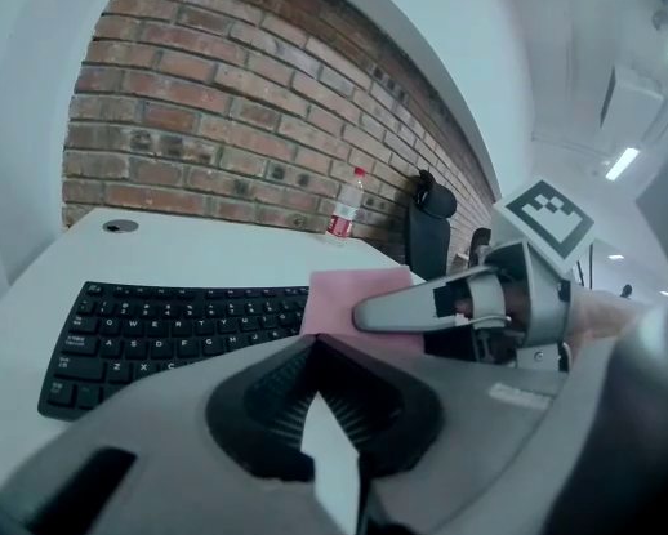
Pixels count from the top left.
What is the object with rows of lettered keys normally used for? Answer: It is used for typing text and commands into a computer.
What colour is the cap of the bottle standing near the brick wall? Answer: The bottle cap is red.
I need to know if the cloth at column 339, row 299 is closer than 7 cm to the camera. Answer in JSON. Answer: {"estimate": false}
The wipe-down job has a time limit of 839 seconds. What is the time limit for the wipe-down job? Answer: 839 seconds
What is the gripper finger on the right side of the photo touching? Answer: A pink cloth
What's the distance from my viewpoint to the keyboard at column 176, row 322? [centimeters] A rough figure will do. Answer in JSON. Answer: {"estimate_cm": 13}
